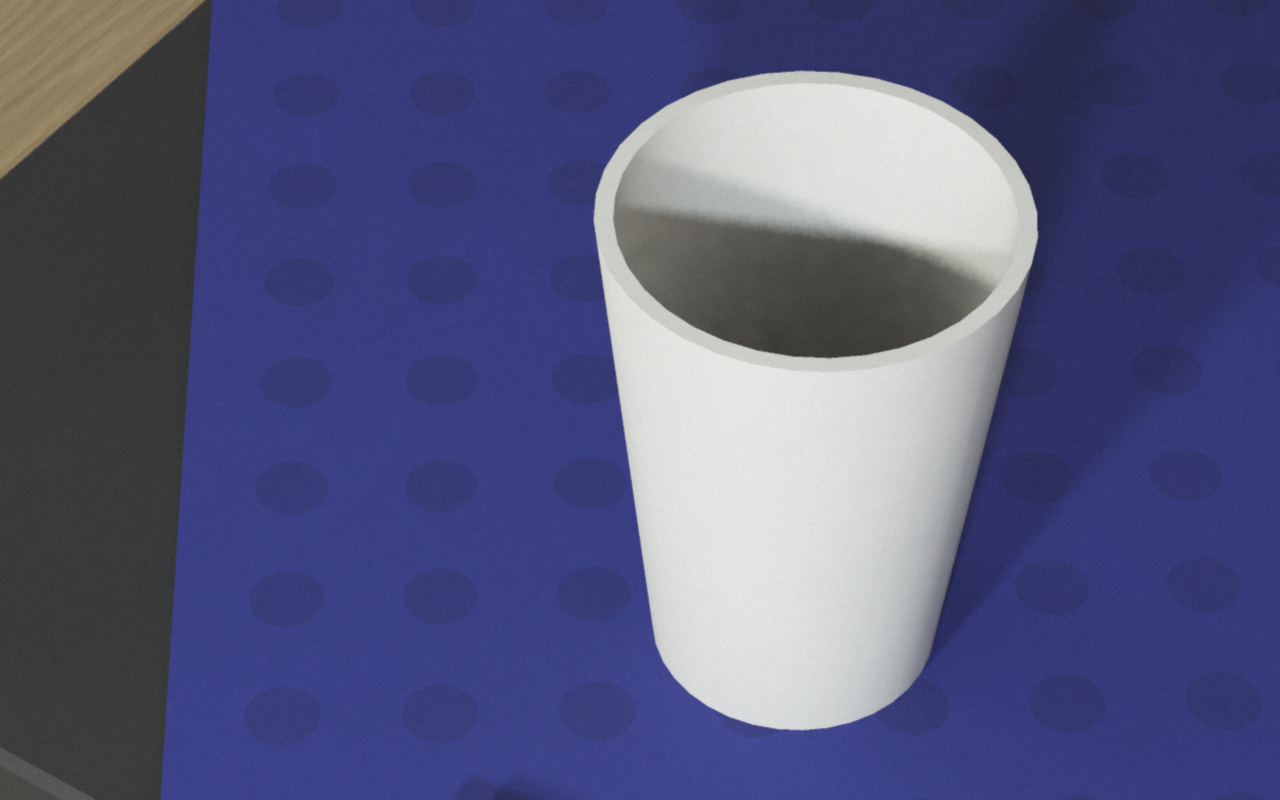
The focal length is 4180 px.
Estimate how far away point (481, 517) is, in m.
0.74
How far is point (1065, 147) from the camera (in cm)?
81.4
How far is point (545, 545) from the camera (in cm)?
73.8
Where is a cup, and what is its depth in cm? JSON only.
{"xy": [807, 455], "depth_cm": 64.9}
